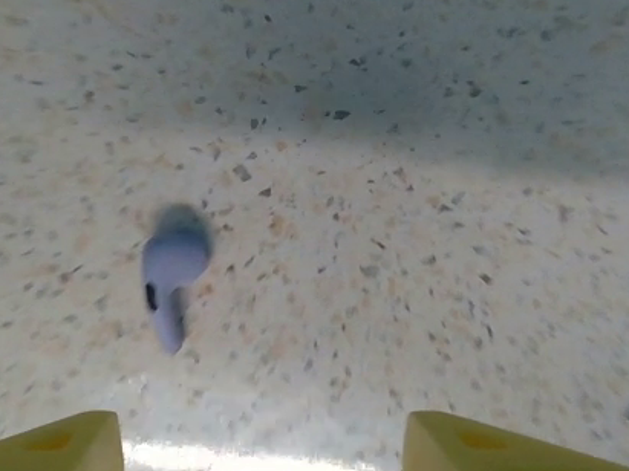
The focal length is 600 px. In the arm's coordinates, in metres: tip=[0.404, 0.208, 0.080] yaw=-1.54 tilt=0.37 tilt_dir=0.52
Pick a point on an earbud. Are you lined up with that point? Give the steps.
Earbud: at (178, 254)
Spot straight below the gripper: (305, 320)
Gap right in the picture ~ -0.030 m
Gap up in the picture ~ 0.019 m
Picture right, in the arm's axes = (cos(yaw), sin(yaw)) = (cos(-1.54), sin(-1.54)) = (0.031, -1.000)
Picture up, in the arm's axes = (-sin(yaw), cos(yaw)) = (1.000, 0.031)
Move = gap right * picture right + gap up * picture up = -0.030 * (0.031, -1.000) + 0.019 * (1.000, 0.031) = (0.018, 0.031) m
Target = tip + move = (0.404, 0.208) + (0.018, 0.031) = (0.422, 0.239) m
Distance to move = sqrt(0.018**2 + 0.031**2) = 0.036 m
Lined up (within 0.02 m)? 0.036 >= 0.02, so no
